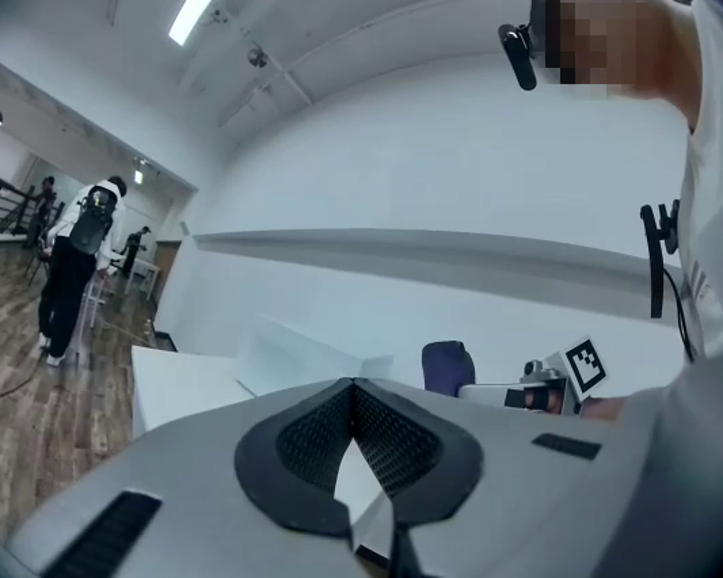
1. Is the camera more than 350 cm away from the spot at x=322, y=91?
nope
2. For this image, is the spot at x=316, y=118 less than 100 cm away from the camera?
nope
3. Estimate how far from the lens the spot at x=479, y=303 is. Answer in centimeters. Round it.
~74 cm
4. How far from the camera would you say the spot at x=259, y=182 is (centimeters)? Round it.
~158 cm
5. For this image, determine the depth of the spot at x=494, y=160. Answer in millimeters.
~680 mm
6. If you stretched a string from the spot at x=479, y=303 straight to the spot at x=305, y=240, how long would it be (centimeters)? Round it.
~103 cm
